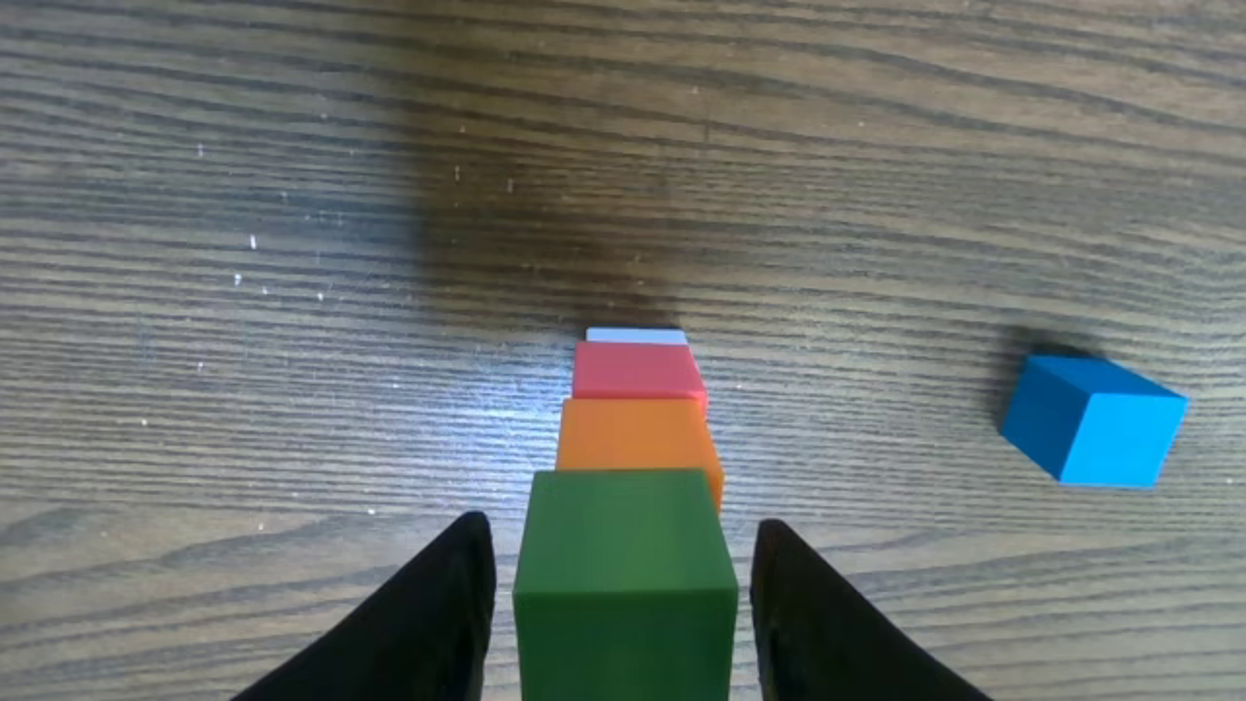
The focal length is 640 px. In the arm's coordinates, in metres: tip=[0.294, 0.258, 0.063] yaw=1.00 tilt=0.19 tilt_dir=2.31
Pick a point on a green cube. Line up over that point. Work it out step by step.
Green cube: at (623, 565)
Spot straight below the gripper: (621, 552)
Gap right in the image ≈ -0.001 m
Gap up in the image ≈ 0.012 m, ignoring height (the point only appears below the landing spot because of the viewpoint)
Image right, in the arm's axes = (cos(yaw), sin(yaw)) = (cos(1.00), sin(1.00)) = (0.540, 0.841)
Image up, in the arm's axes = (-sin(yaw), cos(yaw)) = (-0.841, 0.540)
Move = gap right * image right + gap up * image up = -0.001 * (0.540, 0.841) + 0.012 * (-0.841, 0.540) = (-0.011, 0.006) m
Target = tip + move = (0.294, 0.258) + (-0.011, 0.006) = (0.283, 0.264) m
Distance to move = sqrt((-0.011)^2 + 0.006^2) = 0.013 m
Already lined up (within 0.02 m)? 0.013 < 0.02, so yes
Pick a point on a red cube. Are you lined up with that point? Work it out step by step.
Red cube: at (635, 367)
Spot straight below the gripper: (621, 552)
Gap right in the image ≈ 0.004 m
Gap up in the image ≈ 0.017 m
Image right, in the arm's axes = (cos(yaw), sin(yaw)) = (cos(1.00), sin(1.00)) = (0.540, 0.841)
Image up, in the arm's axes = (-sin(yaw), cos(yaw)) = (-0.841, 0.540)
Move = gap right * image right + gap up * image up = 0.004 * (0.540, 0.841) + 0.017 * (-0.841, 0.540) = (-0.012, 0.013) m
Target = tip + move = (0.294, 0.258) + (-0.012, 0.013) = (0.282, 0.271) m
Distance to move = sqrt((-0.012)^2 + 0.013^2) = 0.018 m
Lined up (within 0.02 m)? 0.018 < 0.02, so yes
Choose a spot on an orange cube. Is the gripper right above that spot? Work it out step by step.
Orange cube: at (633, 433)
Spot straight below the gripper: (621, 552)
Gap right in the image ≈ 0.002 m
Gap up in the image ≈ 0.016 m
Image right, in the arm's axes = (cos(yaw), sin(yaw)) = (cos(1.00), sin(1.00)) = (0.540, 0.841)
Image up, in the arm's axes = (-sin(yaw), cos(yaw)) = (-0.841, 0.540)
Move = gap right * image right + gap up * image up = 0.002 * (0.540, 0.841) + 0.016 * (-0.841, 0.540) = (-0.012, 0.010) m
Target = tip + move = (0.294, 0.258) + (-0.012, 0.010) = (0.282, 0.268) m
Distance to move = sqrt((-0.012)^2 + 0.010^2) = 0.016 m
Lined up (within 0.02 m)? 0.016 < 0.02, so yes
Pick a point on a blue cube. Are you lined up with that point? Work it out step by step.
Blue cube: at (1089, 413)
Spot straight below the gripper: (621, 552)
Gap right in the image ≈ 0.117 m
Gap up in the image ≈ 0.001 m
Image right, in the arm's axes = (cos(yaw), sin(yaw)) = (cos(1.00), sin(1.00)) = (0.540, 0.841)
Image up, in the arm's axes = (-sin(yaw), cos(yaw)) = (-0.841, 0.540)
Move = gap right * image right + gap up * image up = 0.117 * (0.540, 0.841) + 0.001 * (-0.841, 0.540) = (0.062, 0.099) m
Target = tip + move = (0.294, 0.258) + (0.062, 0.099) = (0.356, 0.357) m
Distance to move = sqrt(0.062^2 + 0.099^2) = 0.117 m
Lined up (within 0.02 m)? 0.117 >= 0.02, so no
